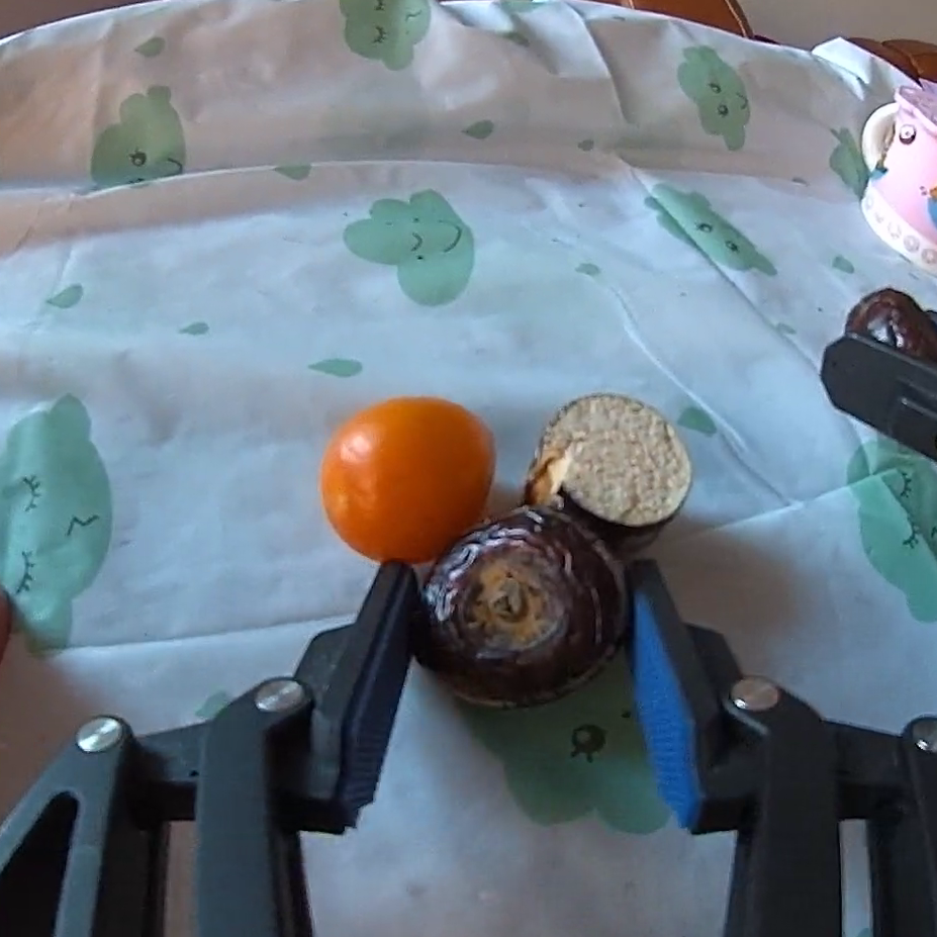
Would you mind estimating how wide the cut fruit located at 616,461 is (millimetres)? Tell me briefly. roughly 32 mm
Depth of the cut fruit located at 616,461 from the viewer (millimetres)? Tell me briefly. Roughly 125 mm from the viewpoint.
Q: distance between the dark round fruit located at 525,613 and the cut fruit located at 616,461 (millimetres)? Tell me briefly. Estimated: 37 mm.
